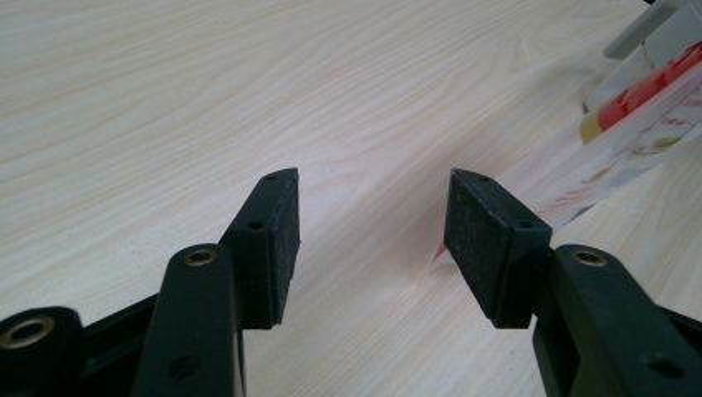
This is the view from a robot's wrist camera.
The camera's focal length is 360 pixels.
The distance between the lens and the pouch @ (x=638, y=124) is 0.10 meters.
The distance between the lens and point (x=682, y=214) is 0.29 meters.
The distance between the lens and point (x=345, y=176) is 0.25 meters.
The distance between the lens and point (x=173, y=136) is 0.24 meters.
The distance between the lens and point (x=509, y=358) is 0.21 meters.
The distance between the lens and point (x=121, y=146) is 0.23 meters.
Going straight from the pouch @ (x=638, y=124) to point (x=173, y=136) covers 0.24 meters.
